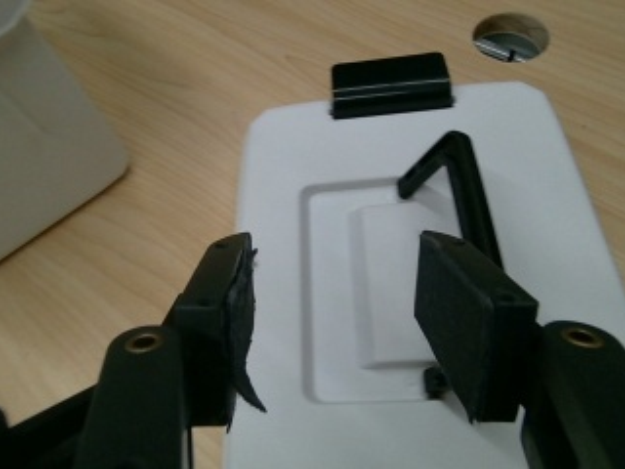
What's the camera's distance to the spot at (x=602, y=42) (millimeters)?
284 millimeters
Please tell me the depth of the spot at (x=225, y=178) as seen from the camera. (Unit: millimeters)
271 millimeters
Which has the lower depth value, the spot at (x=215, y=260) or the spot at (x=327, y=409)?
the spot at (x=215, y=260)
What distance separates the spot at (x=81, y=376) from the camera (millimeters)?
224 millimeters
